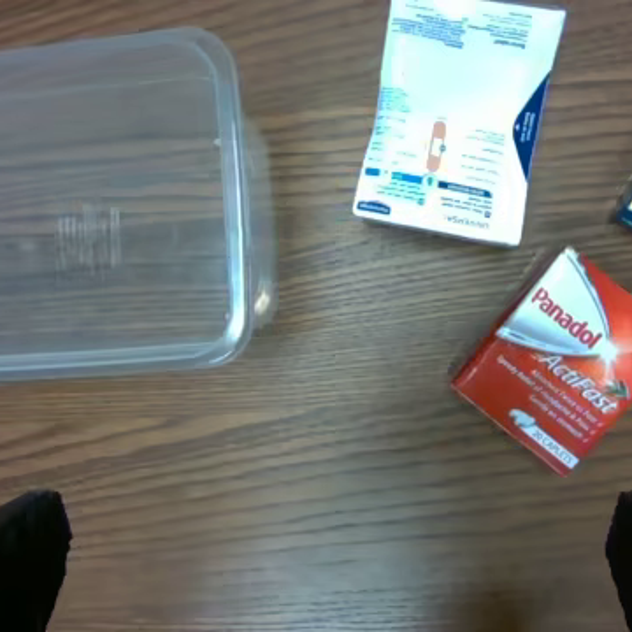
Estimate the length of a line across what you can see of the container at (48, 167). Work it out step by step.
Physical size ≈ 13.4 cm
Edge pixels: (6, 53), (28, 377)
Size in the image = √((28 - 6)² + (377 - 53)²) = 325 px
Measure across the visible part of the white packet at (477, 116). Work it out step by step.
Physical size ≈ 7.4 cm
Edge pixels: (379, 99), (538, 128)
Size in the image = √((538 - 379)² + (128 - 99)²) = 162 px
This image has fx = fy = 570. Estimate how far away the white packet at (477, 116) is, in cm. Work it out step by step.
Distance = focal length · physical size / size in the image = 570 · 7.4 / 162 = 26.0 cm
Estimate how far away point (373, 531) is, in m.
0.313
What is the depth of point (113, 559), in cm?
33.7
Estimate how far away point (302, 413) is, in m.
0.318
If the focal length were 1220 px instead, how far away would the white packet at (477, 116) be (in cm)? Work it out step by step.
Distance = focal length · physical size / size in the image = 1220 · 7.4 / 162 = 55.7 cm
